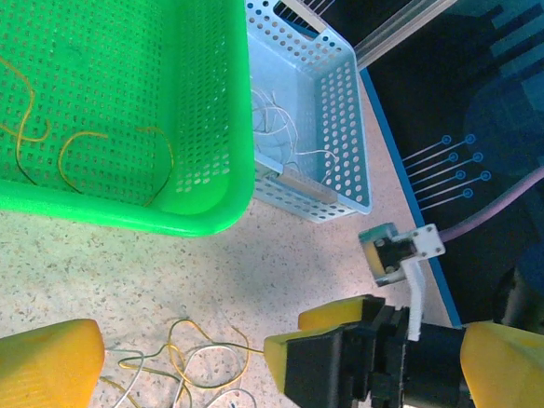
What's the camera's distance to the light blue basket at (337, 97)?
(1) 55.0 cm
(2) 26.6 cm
1

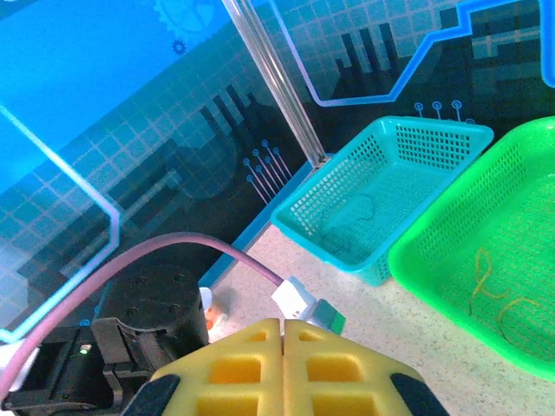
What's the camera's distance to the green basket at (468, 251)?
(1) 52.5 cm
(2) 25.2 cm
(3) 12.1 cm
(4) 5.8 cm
1

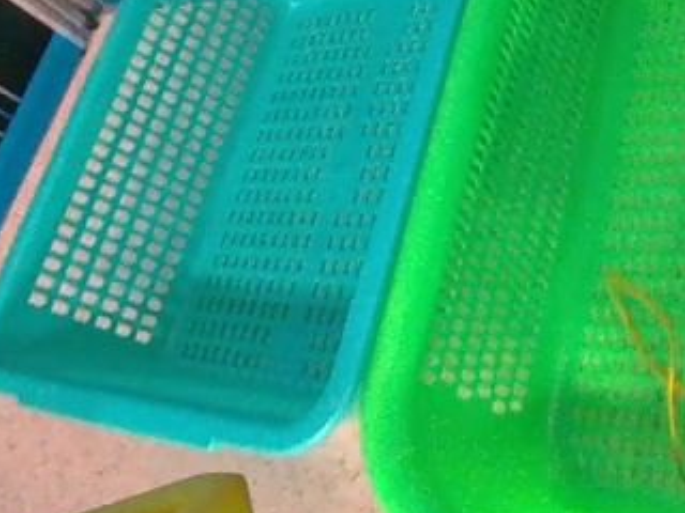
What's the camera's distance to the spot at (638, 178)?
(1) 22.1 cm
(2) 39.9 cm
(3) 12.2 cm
2

